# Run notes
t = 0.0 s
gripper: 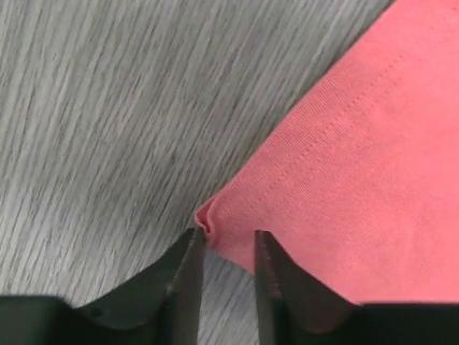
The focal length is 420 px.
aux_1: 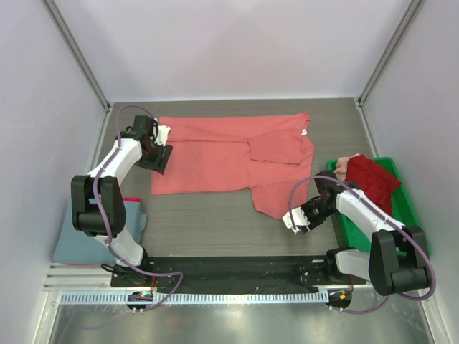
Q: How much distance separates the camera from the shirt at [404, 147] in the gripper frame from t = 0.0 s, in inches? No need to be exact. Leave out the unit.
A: 6
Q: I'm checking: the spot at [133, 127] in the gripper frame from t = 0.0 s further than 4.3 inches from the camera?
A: Yes.
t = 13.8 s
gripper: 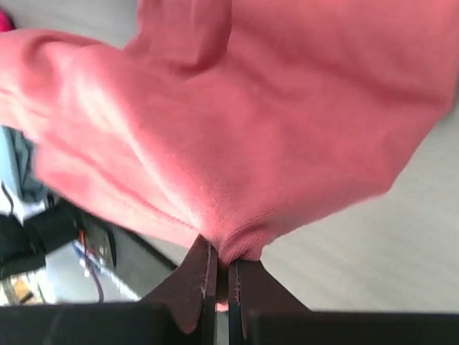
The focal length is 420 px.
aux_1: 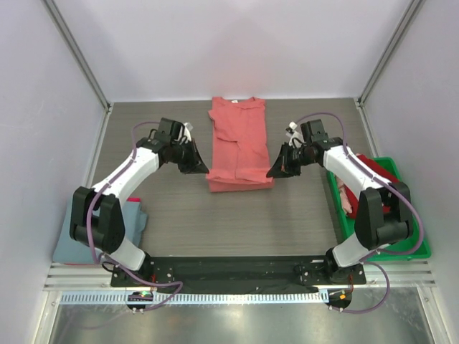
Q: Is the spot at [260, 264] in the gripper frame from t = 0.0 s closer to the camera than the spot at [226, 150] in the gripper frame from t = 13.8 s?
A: Yes.
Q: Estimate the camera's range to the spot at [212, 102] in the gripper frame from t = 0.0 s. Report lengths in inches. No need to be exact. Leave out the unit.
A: 5
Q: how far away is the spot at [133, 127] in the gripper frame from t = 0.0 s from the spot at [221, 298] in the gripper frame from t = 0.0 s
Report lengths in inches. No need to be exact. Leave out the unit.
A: 3
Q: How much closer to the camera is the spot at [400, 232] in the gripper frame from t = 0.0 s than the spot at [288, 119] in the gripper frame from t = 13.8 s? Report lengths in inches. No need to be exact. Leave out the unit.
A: 2
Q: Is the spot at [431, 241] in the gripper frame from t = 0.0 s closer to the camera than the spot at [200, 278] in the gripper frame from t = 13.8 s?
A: No.
